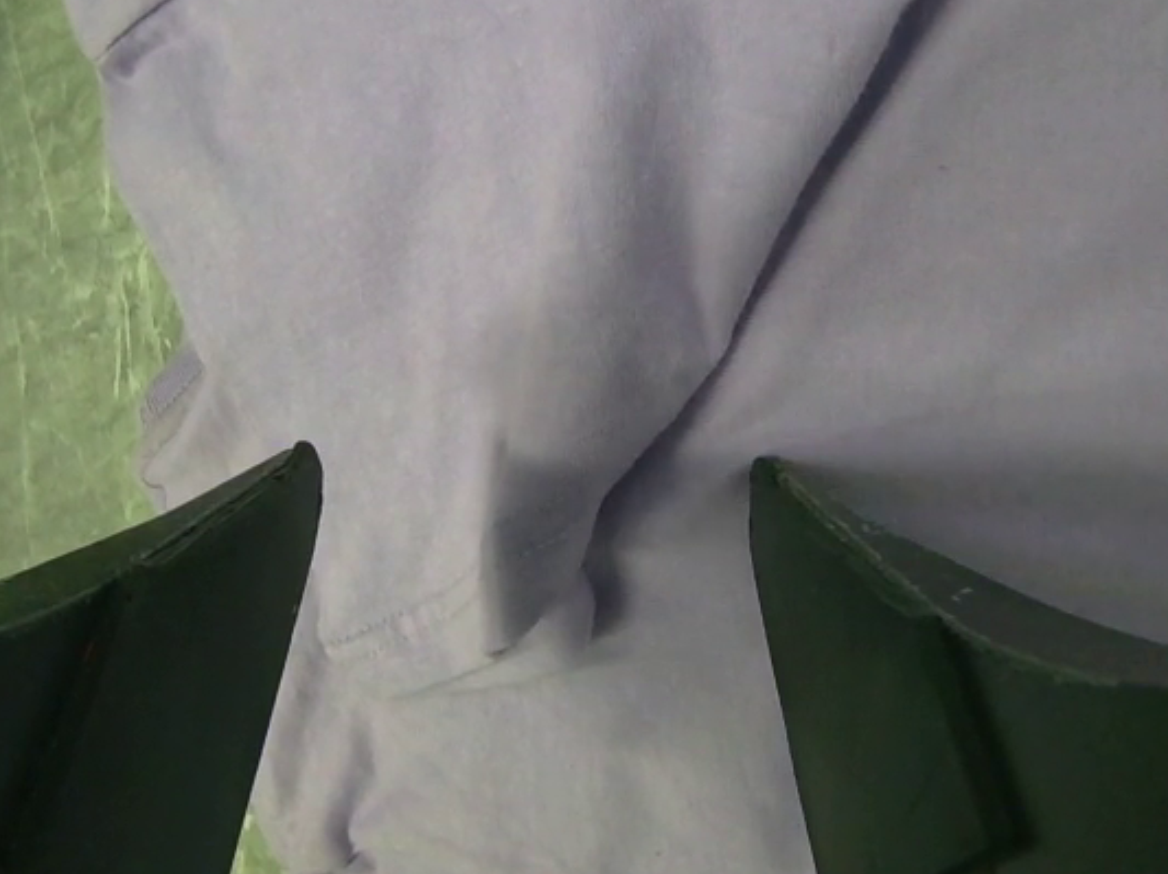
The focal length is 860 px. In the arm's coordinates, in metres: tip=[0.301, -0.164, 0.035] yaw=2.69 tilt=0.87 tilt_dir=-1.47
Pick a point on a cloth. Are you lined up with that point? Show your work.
Cloth: at (524, 174)
Spot straight below the gripper: (552, 467)
Offset right in the image ~ -0.010 m
Offset up in the image ~ 0.052 m
Image right, in the arm's axes = (cos(yaw), sin(yaw)) = (cos(2.69), sin(2.69)) = (-0.900, 0.436)
Image up, in the arm's axes = (-sin(yaw), cos(yaw)) = (-0.436, -0.900)
Move = offset right * image right + offset up * image up = -0.010 * (-0.900, 0.436) + 0.052 * (-0.436, -0.900) = (-0.014, -0.051) m
Goal = tip + move = (0.301, -0.164) + (-0.014, -0.051) = (0.287, -0.215) m
Length of the move = sqrt((-0.014)**2 + (-0.051)**2) = 0.053 m
Lined up (within 0.02 m)? 0.053 >= 0.02, so no
